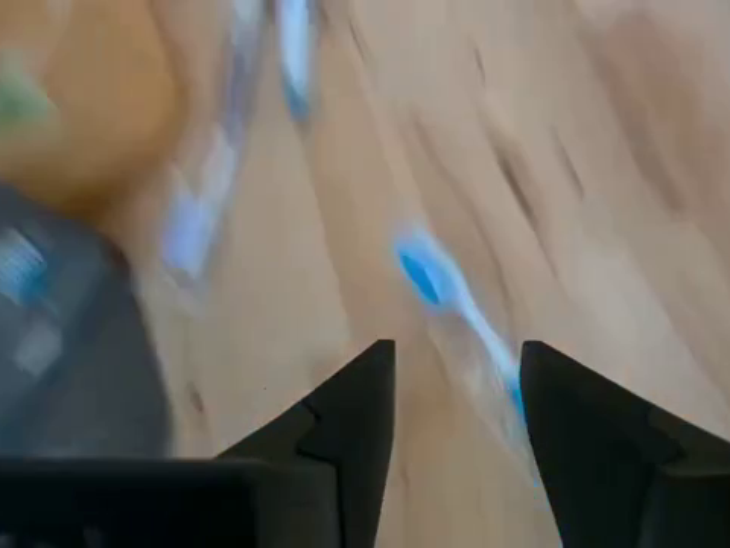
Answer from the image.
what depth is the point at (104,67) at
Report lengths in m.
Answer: About 0.259 m
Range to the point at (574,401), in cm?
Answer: About 7.4 cm
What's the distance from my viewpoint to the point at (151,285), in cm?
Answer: About 23.8 cm
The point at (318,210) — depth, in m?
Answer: About 0.217 m
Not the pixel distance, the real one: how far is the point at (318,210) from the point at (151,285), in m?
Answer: About 0.088 m
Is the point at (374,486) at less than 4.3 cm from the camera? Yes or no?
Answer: No
